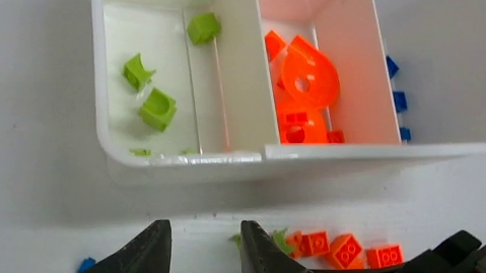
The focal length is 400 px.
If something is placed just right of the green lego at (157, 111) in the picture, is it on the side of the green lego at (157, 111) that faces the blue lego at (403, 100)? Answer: yes
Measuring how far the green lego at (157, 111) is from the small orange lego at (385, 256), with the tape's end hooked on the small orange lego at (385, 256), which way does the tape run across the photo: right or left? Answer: left
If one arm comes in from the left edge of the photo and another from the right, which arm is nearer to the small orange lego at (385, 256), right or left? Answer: right
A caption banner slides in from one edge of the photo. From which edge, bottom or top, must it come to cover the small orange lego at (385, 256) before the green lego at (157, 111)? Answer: bottom
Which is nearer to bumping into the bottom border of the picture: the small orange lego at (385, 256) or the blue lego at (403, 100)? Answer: the small orange lego
